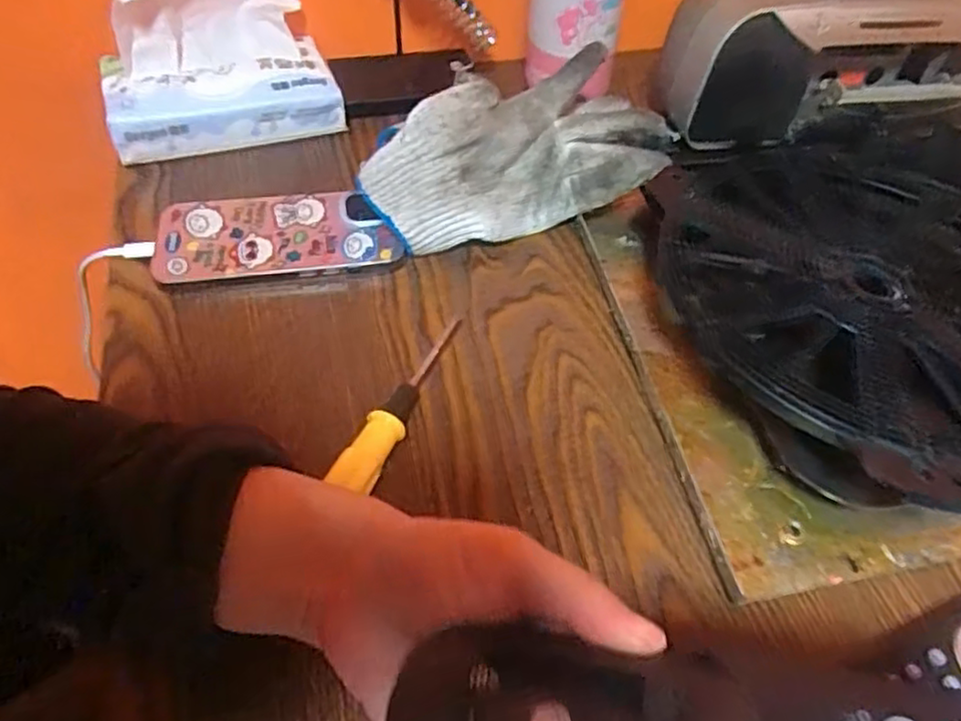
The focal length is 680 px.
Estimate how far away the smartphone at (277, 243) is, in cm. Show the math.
Opposite edges: (150, 264), (402, 243)
True size across the line of sight ≈ 15.9 cm
Apparent size = √((402 − 150)² + (264 − 243)²) = 253 px
Depth = focal length × true size / apparent size = 680 × 15.9 / 253 = 42.7 cm
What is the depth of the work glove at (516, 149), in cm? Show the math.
Opposite edges: (356, 185), (674, 132)
True size across the line of sight ≈ 21.0 cm
Apparent size = √((674 − 356)² + (185 − 132)²) = 322 px
Depth = focal length × true size / apparent size = 680 × 21.0 / 322 = 44.3 cm
